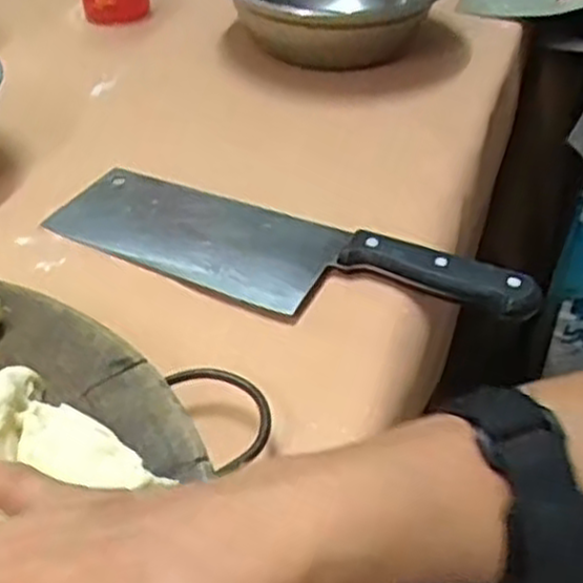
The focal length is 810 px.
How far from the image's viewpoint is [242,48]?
2.258 feet

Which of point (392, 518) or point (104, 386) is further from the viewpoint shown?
point (104, 386)

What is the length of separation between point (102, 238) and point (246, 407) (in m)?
0.164

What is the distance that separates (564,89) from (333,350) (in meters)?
0.601

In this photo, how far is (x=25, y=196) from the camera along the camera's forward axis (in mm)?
528

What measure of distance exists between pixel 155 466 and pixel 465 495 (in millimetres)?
132

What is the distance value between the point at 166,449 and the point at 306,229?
20.6 cm

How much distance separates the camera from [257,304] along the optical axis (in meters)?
0.446

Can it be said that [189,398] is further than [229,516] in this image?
Yes

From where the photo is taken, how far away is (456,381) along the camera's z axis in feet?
3.284

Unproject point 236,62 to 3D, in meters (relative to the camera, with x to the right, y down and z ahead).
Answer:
(-0.046, -0.194, 0.682)

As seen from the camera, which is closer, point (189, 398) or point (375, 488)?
point (375, 488)

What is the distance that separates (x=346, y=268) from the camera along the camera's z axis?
18.45 inches

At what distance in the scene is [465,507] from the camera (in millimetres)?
245

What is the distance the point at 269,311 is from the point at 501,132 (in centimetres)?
40.7

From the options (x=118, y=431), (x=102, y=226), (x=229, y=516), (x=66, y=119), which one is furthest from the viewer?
(x=66, y=119)

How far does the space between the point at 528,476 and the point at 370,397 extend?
6.33 inches

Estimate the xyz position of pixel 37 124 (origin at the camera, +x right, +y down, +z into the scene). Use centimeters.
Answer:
(-18.5, -12.2, 58.4)

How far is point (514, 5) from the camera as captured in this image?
0.826 metres

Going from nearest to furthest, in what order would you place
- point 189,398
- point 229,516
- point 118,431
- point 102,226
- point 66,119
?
point 229,516 → point 118,431 → point 189,398 → point 102,226 → point 66,119

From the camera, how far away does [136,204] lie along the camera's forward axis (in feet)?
1.714

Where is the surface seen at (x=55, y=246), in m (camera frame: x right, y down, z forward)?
(-0.144, -0.028, 0.491)

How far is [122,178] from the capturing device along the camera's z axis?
540 mm
